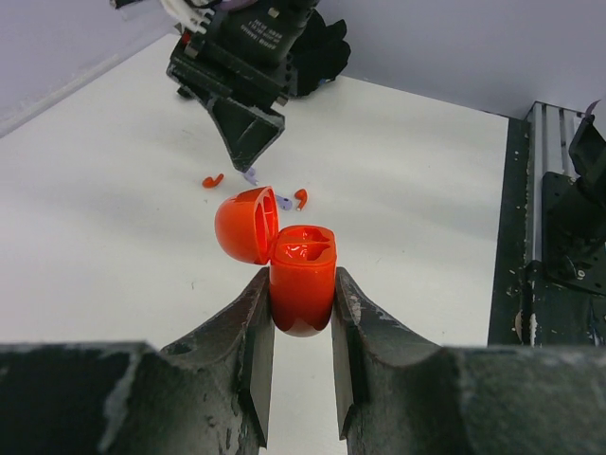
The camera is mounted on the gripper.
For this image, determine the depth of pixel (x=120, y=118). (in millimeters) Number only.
580

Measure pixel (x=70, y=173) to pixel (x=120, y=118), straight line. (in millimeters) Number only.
134

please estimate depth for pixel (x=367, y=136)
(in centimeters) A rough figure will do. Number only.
58

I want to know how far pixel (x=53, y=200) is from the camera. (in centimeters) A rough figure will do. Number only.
46

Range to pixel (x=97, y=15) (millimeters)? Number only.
623

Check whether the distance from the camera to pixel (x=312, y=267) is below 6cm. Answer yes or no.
no

